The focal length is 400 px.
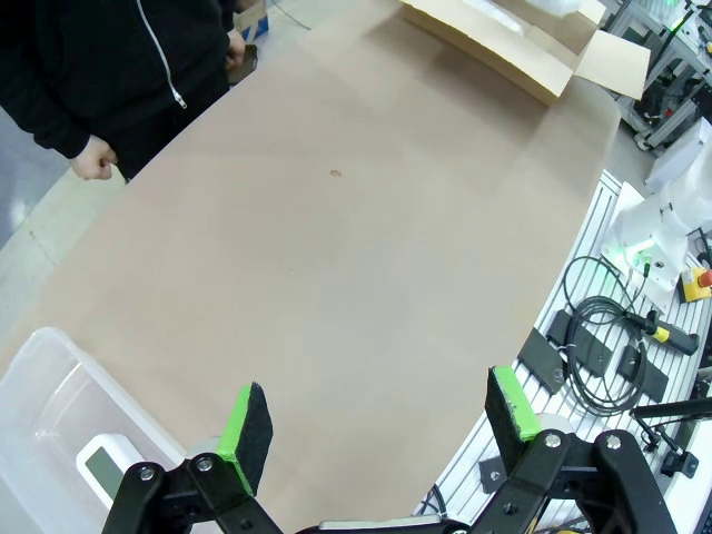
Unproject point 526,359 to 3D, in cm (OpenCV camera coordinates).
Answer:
(30.1, 15.5, 65.2)

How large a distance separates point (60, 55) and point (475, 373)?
755 mm

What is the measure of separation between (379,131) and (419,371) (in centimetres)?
36.1

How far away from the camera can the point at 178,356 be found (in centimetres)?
46.9

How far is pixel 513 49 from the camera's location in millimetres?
540

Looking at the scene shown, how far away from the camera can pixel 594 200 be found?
787 mm

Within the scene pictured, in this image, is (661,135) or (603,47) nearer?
(603,47)

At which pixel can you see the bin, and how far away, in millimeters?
(45,367), 385 millimeters

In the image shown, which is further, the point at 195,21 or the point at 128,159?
the point at 128,159

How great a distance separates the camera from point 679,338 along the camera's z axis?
66.3 cm

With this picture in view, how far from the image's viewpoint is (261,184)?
0.552 meters

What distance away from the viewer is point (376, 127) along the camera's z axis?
60.2 centimetres

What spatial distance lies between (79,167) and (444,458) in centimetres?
75.1

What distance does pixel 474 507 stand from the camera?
57.6cm

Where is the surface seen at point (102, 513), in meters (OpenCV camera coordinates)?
(-0.334, 0.320, 0.387)

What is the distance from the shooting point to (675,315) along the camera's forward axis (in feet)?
2.371

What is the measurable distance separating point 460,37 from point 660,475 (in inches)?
38.60

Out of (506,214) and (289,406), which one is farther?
(506,214)
